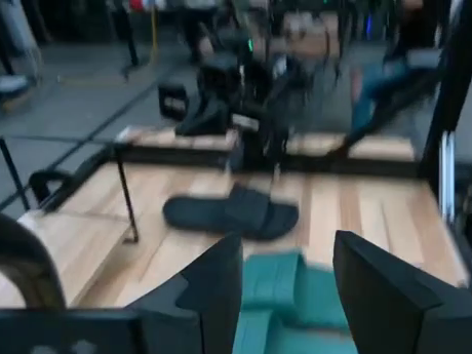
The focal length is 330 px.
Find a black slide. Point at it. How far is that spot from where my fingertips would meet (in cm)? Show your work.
Where the fingertips would meet: at (290, 245), depth ≈ 11.0 cm
Black slide: at (244, 213), depth ≈ 55.8 cm
Forward = object depth - fingertip depth = 55.8 - 11.0 = 44.8 cm
Right of the fingertips ≈ -3.6 cm
Down from the fingertips ≈ 2.5 cm
Distance = sqrt(forward^2 + right^2 + down^2) = sqrt(44.8^2 + (-3.6)^2 + 2.5^2) = 45.0 cm
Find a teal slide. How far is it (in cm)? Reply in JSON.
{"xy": [288, 287], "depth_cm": 41.5}
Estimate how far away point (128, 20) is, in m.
4.397
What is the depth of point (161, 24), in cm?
426.7
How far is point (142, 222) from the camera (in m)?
0.623
